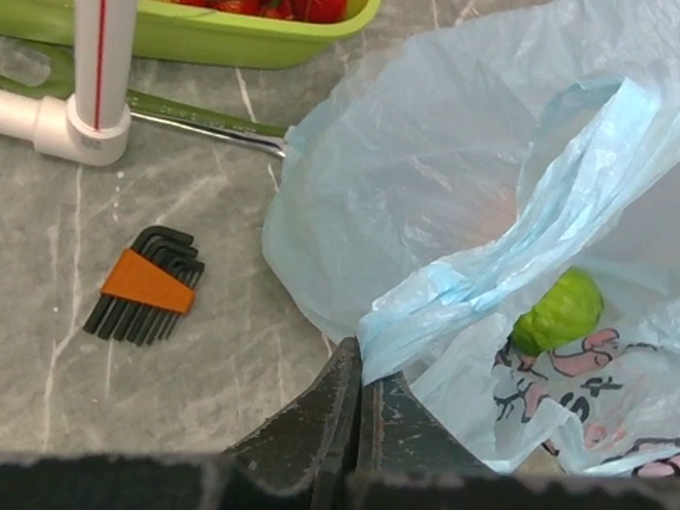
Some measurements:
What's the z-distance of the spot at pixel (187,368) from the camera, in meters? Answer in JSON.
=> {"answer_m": 0.381}
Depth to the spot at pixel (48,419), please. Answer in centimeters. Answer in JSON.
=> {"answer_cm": 34.5}
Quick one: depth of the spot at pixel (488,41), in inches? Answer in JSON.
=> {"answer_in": 10.7}
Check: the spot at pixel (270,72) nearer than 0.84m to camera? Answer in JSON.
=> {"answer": true}
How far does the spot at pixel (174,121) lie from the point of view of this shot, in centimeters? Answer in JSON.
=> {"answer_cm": 42.9}
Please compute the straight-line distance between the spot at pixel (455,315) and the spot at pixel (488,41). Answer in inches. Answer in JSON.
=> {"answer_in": 7.7}
